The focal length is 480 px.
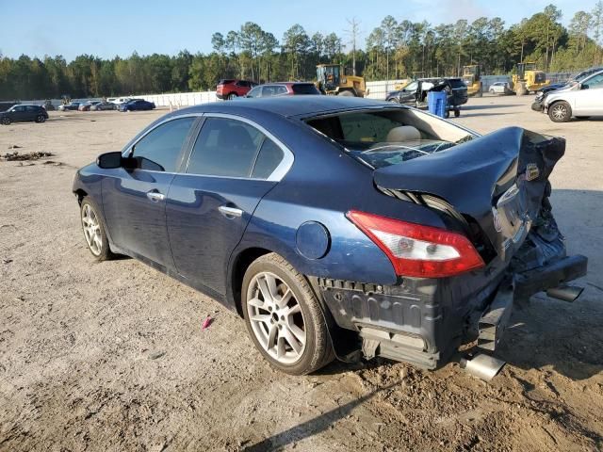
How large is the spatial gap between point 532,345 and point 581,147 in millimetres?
9451

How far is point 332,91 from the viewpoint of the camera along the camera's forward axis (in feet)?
103

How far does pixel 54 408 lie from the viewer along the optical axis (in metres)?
2.76

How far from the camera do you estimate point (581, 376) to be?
278 centimetres

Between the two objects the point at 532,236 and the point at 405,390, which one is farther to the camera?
the point at 532,236

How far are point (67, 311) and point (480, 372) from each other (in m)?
3.29

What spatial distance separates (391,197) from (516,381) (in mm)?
1375

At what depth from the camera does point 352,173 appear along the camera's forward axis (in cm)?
253

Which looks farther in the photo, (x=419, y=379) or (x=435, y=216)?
(x=419, y=379)

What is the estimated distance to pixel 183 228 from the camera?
3.46 metres

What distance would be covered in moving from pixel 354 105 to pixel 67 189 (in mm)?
7610

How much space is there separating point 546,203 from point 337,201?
207 cm

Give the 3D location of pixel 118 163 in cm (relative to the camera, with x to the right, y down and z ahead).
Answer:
(-161, -55, 420)

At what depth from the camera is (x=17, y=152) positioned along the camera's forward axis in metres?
16.8

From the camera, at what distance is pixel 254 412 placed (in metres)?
2.63

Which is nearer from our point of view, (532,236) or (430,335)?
(430,335)

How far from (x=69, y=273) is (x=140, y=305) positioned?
4.20 feet

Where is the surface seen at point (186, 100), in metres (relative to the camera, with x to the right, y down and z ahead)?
(-17.12, -18.66, 70.94)

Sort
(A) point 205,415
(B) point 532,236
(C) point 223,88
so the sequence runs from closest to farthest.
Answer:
(A) point 205,415 < (B) point 532,236 < (C) point 223,88

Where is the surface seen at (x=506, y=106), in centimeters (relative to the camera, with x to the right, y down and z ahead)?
(1229, -715, 2867)

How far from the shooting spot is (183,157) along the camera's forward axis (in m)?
3.64

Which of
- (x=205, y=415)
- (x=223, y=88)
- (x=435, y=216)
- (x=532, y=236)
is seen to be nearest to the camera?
(x=435, y=216)

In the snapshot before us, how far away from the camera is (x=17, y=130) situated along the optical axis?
3011 centimetres
